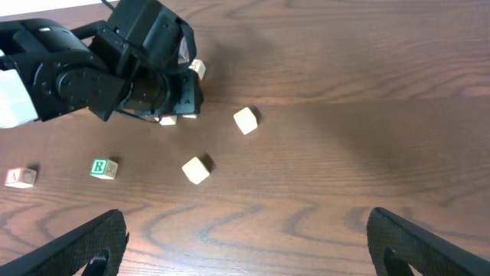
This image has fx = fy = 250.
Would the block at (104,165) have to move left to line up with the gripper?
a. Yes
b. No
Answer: b
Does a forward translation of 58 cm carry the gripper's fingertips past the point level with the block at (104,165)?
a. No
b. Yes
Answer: b
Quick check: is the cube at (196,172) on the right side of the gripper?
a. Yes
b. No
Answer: b
